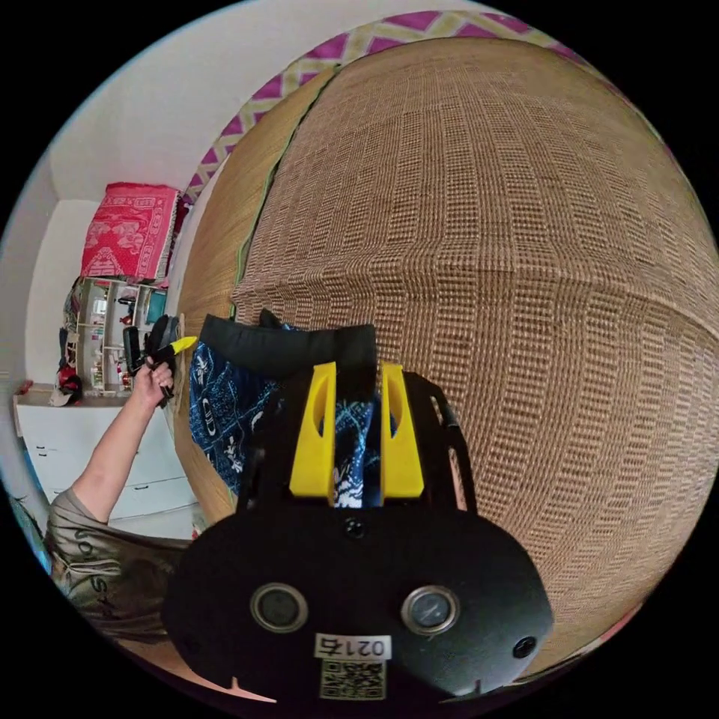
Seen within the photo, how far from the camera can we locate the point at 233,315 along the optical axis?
349mm

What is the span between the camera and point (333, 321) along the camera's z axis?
213 mm

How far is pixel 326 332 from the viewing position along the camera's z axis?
215mm

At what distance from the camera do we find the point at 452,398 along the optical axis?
148mm

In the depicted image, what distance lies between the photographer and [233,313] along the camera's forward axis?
0.349 meters

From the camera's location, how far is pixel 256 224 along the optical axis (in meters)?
0.335

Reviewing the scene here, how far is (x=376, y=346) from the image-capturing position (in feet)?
0.612

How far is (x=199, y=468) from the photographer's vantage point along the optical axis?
0.526 m
